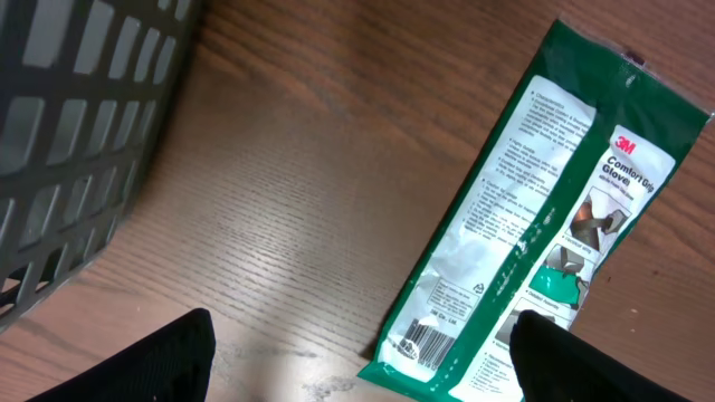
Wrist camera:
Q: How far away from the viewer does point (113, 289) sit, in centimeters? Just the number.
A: 27.6
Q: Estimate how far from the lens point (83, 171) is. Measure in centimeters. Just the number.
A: 15.8
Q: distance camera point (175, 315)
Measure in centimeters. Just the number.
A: 28.2
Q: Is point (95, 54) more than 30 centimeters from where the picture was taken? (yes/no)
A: no
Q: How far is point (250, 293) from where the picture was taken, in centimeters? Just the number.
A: 28.1
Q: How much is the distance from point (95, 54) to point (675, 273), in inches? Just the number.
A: 15.9
